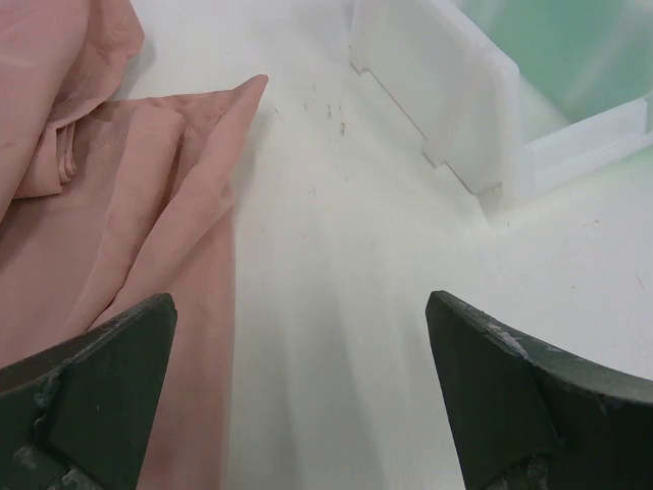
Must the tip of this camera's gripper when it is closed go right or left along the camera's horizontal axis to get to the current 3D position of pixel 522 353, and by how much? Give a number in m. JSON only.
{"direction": "right", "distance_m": 0.049}

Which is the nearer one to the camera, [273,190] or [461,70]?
[461,70]

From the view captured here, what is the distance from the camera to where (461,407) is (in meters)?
0.120

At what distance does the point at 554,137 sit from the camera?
22.5 cm

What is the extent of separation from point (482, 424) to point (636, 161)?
0.256m

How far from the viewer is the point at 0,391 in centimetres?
6.9

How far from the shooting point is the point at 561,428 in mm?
74

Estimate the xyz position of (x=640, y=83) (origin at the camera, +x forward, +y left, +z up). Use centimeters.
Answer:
(25.0, -17.3, 8.9)

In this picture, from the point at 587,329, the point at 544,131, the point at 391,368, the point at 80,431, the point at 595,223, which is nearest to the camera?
the point at 80,431

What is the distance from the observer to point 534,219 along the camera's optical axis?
25.2 centimetres

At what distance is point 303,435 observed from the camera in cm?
18.3

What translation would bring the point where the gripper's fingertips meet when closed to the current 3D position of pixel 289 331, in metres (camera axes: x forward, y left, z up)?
(0.056, 0.009, -0.021)

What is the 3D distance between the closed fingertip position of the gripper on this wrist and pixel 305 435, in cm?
7.0

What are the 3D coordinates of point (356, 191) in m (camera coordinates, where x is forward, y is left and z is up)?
(0.251, -0.017, 0.030)

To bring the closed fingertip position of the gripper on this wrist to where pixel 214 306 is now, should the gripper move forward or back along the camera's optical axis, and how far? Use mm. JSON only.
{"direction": "forward", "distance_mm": 44}

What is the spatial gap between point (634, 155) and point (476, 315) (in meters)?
0.240

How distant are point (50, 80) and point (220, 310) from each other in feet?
0.461

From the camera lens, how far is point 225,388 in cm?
18.2

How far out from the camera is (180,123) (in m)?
0.239

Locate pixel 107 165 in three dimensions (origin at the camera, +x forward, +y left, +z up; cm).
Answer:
(22.0, 11.2, 4.1)

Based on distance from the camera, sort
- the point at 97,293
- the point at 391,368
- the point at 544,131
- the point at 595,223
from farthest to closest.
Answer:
the point at 544,131, the point at 595,223, the point at 391,368, the point at 97,293

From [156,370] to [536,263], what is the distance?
0.646ft

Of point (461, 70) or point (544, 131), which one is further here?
point (544, 131)

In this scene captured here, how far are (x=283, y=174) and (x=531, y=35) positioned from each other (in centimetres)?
19.3

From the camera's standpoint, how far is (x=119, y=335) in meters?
0.103

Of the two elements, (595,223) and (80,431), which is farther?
(595,223)

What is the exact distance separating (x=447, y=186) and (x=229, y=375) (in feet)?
0.527
